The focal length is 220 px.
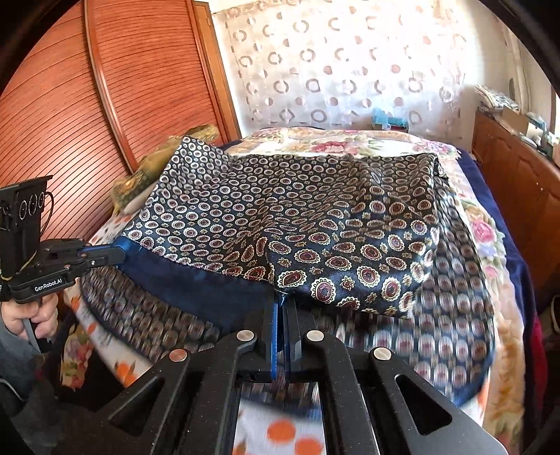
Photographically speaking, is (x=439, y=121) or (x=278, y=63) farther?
(x=278, y=63)

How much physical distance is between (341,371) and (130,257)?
225mm

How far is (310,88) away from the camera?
164.1cm

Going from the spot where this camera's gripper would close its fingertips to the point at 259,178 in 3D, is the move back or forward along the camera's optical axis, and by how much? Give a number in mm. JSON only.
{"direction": "forward", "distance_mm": 183}

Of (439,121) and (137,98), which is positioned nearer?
(137,98)

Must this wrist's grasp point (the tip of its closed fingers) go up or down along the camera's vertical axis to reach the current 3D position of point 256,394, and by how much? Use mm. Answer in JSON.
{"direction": "down", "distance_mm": 83}

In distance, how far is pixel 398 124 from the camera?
145.8 centimetres

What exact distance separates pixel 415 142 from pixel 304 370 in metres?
1.37

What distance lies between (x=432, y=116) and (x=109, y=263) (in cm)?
216.7

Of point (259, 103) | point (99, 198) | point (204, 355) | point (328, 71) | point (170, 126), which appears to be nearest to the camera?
point (204, 355)

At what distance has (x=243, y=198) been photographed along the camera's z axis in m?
0.28

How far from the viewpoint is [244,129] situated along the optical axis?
2221 millimetres

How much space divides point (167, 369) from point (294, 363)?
44mm

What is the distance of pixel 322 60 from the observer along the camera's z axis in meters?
1.40

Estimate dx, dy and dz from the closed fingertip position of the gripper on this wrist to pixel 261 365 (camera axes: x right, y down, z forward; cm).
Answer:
(-0.7, 0.8, -6.3)

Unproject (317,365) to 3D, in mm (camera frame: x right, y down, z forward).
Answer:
(13, 44, 66)

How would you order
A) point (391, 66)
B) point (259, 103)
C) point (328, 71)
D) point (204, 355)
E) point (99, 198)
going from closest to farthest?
point (204, 355) → point (99, 198) → point (391, 66) → point (328, 71) → point (259, 103)

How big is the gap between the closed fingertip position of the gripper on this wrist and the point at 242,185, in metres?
0.22

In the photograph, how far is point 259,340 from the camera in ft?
0.25

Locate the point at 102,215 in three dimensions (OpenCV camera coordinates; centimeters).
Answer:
(-73.6, -9.5, 68.4)

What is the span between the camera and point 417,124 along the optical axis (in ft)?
4.70

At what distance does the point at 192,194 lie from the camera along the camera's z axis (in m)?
0.30

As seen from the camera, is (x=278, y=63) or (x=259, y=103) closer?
(x=278, y=63)

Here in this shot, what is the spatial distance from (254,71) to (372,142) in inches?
57.99

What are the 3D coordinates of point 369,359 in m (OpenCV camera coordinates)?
(0.033, 0.044, 0.065)

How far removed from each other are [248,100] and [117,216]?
81.70 inches

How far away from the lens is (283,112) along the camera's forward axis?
1.92 meters
